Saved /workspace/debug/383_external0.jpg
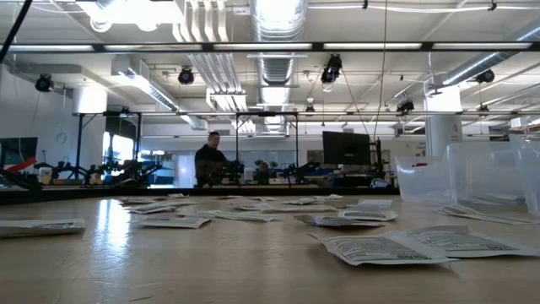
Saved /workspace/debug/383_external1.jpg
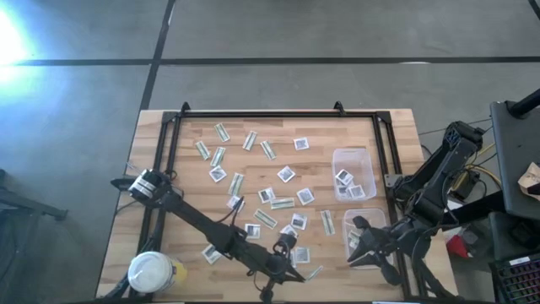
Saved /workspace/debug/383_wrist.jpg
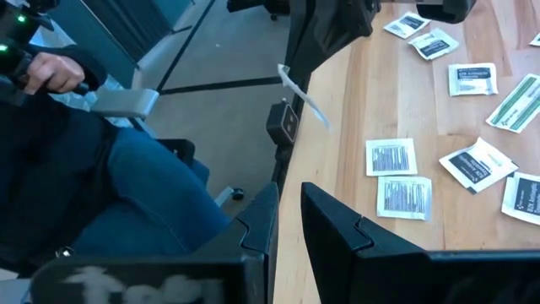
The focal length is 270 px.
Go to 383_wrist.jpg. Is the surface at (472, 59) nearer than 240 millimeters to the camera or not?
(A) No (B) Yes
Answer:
A
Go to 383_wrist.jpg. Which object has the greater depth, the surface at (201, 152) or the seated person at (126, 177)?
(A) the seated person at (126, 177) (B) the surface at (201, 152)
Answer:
B
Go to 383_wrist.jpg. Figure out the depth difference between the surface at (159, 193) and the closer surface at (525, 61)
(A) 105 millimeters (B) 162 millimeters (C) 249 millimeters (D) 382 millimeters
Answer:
C
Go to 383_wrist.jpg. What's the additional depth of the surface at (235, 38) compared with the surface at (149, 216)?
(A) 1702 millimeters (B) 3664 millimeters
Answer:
A
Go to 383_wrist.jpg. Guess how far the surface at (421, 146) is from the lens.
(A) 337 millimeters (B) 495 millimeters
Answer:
A
